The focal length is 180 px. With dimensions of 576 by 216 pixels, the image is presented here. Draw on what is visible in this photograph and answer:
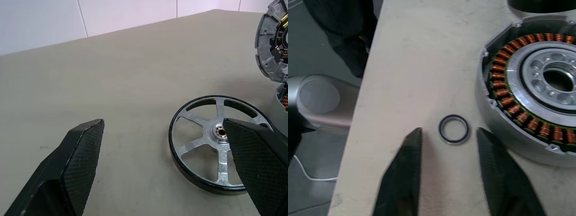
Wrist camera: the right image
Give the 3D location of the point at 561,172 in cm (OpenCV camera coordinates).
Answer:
(7.1, 3.6, 9.6)

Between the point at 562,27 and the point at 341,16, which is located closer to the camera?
the point at 562,27

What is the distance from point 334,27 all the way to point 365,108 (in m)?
0.631

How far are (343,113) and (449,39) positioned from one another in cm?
22.4

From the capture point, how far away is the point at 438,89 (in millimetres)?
127

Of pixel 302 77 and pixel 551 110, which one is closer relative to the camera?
pixel 551 110

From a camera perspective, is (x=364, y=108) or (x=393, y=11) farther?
(x=393, y=11)

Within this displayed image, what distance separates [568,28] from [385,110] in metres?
0.133

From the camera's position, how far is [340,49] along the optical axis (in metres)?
0.702

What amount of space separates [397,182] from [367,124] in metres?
0.065

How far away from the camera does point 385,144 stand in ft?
0.364

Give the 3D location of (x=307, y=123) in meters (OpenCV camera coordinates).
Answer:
(-0.189, 0.028, 0.268)

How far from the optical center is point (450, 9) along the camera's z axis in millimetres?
169

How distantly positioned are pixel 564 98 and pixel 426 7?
144 millimetres

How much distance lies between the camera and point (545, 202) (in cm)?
9.0

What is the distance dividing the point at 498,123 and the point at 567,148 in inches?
1.32

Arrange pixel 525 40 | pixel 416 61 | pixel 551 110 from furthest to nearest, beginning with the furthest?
pixel 416 61
pixel 525 40
pixel 551 110

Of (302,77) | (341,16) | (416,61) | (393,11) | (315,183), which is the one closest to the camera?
(416,61)

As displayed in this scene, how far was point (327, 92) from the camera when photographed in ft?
0.918

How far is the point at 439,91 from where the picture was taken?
12.6cm

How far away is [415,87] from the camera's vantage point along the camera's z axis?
0.129 m

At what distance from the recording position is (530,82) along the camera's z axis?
9.7 cm

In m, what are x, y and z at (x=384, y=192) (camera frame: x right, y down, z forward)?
(-0.016, 0.030, 0.061)
